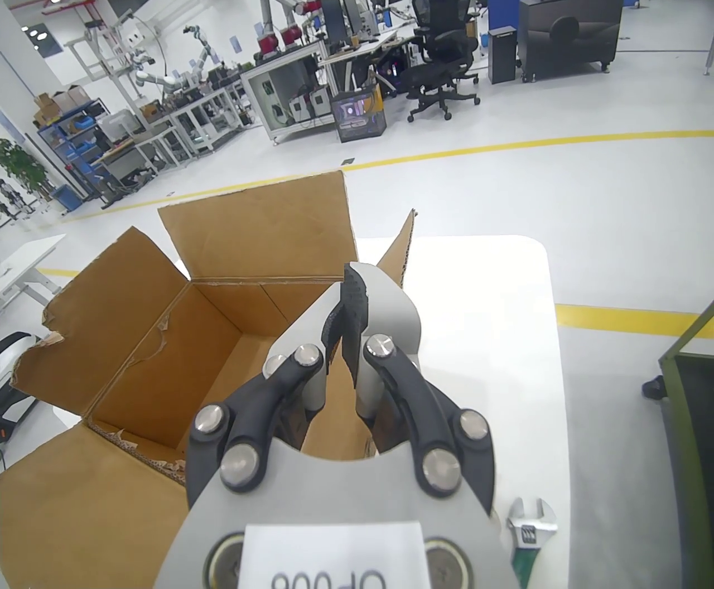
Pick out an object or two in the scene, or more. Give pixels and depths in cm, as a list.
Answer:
- wrench (529, 526): 24.0 cm

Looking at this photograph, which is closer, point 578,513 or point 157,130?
point 578,513

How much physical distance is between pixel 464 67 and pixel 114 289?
3276 mm

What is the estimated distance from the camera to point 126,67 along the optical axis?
4.067 meters

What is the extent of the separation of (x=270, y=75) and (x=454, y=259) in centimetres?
380.4

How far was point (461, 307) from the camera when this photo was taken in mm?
429

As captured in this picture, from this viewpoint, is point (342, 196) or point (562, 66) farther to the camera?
point (562, 66)

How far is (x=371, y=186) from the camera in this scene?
6.822 ft

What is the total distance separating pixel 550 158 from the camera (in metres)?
1.638

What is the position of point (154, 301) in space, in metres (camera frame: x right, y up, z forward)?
(-0.268, -0.020, 0.370)

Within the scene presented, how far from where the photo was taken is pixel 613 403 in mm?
735

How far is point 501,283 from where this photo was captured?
1.423ft

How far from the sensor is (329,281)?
1.062 feet

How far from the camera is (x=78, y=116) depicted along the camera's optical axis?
4.469 meters

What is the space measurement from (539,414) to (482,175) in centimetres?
181.5

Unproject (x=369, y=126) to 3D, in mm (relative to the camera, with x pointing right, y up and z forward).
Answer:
(231, 1649, 2705)

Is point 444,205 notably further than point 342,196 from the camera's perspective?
Yes

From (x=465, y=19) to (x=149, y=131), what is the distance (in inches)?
196.11
